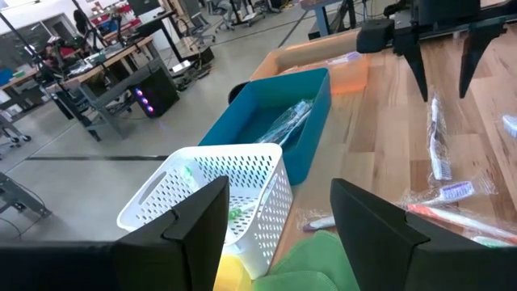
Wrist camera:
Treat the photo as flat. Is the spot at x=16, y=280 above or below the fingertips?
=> Below
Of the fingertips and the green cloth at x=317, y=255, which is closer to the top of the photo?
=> The fingertips
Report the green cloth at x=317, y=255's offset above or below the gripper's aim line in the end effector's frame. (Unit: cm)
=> 15.1 cm down
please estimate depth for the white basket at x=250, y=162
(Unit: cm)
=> 36.6 cm
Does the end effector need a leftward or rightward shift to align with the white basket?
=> Left
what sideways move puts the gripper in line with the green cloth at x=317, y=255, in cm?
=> 5.1 cm to the right
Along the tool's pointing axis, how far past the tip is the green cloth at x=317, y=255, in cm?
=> 12.9 cm
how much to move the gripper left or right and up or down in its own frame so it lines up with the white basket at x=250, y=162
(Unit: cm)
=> 2.4 cm to the left, 8.9 cm down
